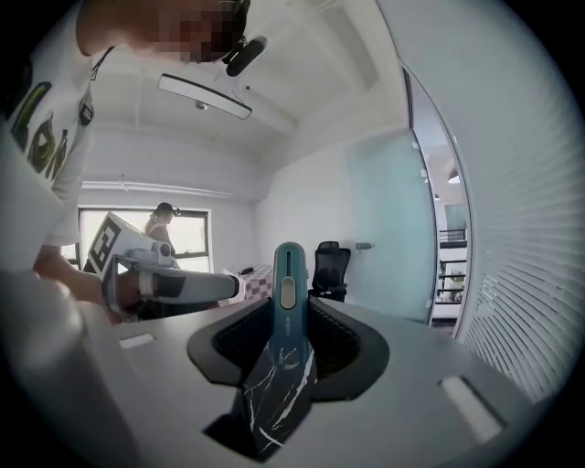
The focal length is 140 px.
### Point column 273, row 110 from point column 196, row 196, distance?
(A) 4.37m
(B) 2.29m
B

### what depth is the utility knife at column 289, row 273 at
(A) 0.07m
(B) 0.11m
B

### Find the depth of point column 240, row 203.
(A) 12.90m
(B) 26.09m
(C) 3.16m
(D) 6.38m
C

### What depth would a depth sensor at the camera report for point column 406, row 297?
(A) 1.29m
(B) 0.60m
A

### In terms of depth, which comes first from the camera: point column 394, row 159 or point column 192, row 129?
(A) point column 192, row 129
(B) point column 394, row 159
B

